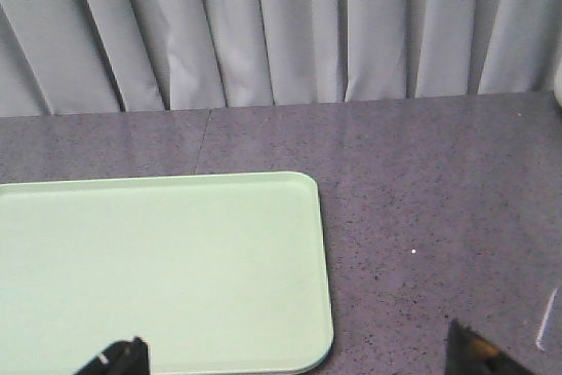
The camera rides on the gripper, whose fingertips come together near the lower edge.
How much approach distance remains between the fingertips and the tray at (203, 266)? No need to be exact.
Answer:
322 mm.
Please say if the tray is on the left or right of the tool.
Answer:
Left.
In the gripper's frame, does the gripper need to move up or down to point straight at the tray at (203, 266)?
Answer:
Down.
